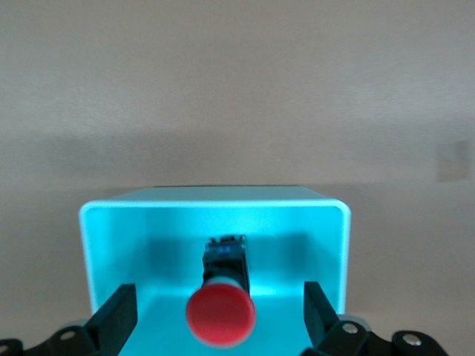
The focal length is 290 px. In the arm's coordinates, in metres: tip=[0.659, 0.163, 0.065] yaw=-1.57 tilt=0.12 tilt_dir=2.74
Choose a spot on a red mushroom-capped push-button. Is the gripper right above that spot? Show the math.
Red mushroom-capped push-button: pixel (220, 315)
Where the gripper would land: (221, 289)
Gap right in the picture ≈ 0.000 m
Gap up in the picture ≈ -0.007 m
Picture right, in the arm's axes = (cos(yaw), sin(yaw)) = (cos(-1.57), sin(-1.57)) = (0.001, -1.000)
Picture up, in the arm's axes = (-sin(yaw), cos(yaw)) = (1.000, 0.001)
Move = gap right · picture right + gap up · picture up = 0.000 · (0.001, -1.000) + (-0.007) · (1.000, 0.001) = (-0.007, 0.000) m
Goal = tip + move = (0.659, 0.163) + (-0.007, 0.000) = (0.652, 0.163) m
Length of the move = √((-0.007)² + 0.000²) = 0.007 m
Lined up (within 0.02 m)? 0.007 < 0.02, so yes
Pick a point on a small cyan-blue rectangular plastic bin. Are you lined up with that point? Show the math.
Small cyan-blue rectangular plastic bin: pixel (335, 223)
Where the gripper would land: (221, 289)
Gap right in the picture ≈ 0.064 m
Gap up in the picture ≈ 0.036 m
Picture right, in the arm's axes = (cos(yaw), sin(yaw)) = (cos(-1.57), sin(-1.57)) = (0.001, -1.000)
Picture up, in the arm's axes = (-sin(yaw), cos(yaw)) = (1.000, 0.001)
Move = gap right · picture right + gap up · picture up = 0.064 · (0.001, -1.000) + 0.036 · (1.000, 0.001) = (0.036, -0.064) m
Goal = tip + move = (0.659, 0.163) + (0.036, -0.064) = (0.695, 0.099) m
Length of the move = √(0.036² + (-0.064)²) = 0.073 m
Lined up (within 0.02 m)? 0.073 ≥ 0.02, so no
